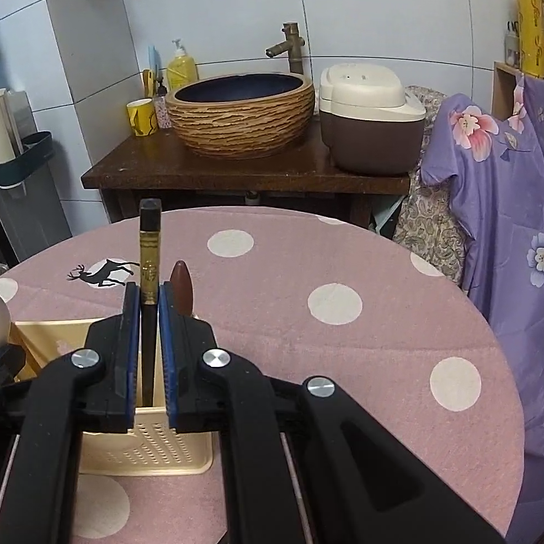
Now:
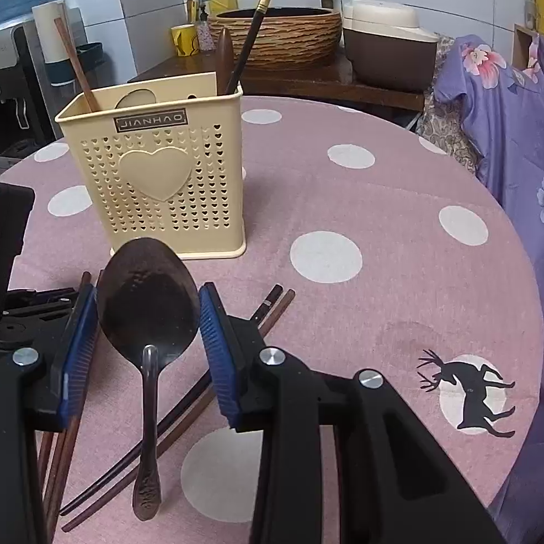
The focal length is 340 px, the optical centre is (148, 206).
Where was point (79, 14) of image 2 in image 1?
[25, 98]
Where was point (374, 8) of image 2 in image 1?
[355, 87]
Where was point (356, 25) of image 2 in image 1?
[335, 108]
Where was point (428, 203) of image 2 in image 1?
[420, 363]
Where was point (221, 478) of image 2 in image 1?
out of view
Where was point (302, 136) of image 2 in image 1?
[278, 275]
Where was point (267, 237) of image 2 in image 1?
hidden
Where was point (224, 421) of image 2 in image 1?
out of view
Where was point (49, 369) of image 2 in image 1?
on the gripper
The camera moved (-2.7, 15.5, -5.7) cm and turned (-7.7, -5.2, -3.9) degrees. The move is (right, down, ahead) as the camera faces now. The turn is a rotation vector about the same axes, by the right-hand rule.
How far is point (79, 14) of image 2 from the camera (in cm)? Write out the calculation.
Same point in image 1: (25, 98)
Lens distortion: too large to triangulate
Depth ≈ 92.9 cm
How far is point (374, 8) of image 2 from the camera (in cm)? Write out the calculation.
Same point in image 1: (355, 87)
Lens distortion: too large to triangulate
Depth ≈ 47.9 cm
